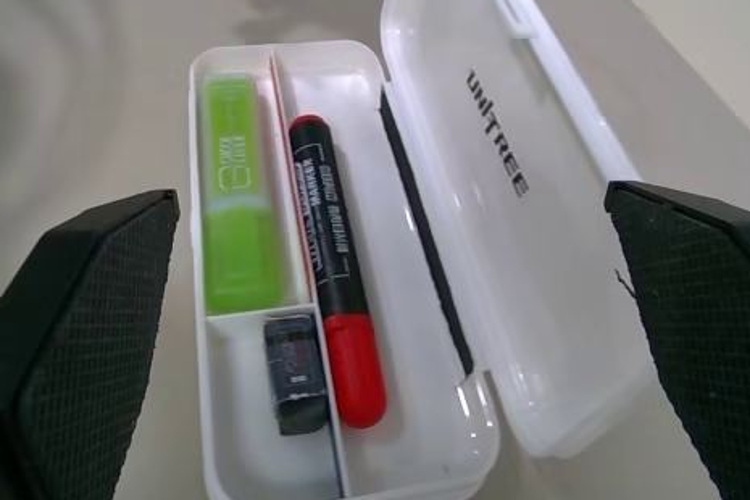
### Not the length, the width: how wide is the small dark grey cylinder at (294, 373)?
approx. 0.6 in

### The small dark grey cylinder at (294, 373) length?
approx. 1.4 in

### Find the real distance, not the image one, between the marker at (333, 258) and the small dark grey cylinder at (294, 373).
approx. 1.6 in

